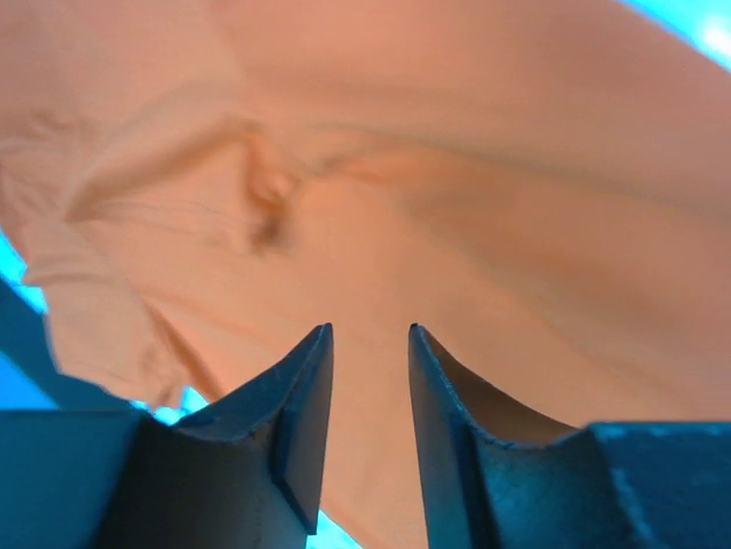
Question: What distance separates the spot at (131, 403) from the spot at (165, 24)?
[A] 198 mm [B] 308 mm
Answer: [B]

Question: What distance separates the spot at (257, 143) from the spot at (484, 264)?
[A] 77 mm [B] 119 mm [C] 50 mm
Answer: [B]

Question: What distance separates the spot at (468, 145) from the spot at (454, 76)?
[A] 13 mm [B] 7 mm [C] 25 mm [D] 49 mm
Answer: [C]

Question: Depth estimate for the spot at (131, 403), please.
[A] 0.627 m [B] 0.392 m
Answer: [B]

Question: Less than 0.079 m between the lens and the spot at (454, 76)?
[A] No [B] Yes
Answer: [A]

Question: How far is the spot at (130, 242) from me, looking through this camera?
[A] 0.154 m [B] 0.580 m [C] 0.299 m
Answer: [C]

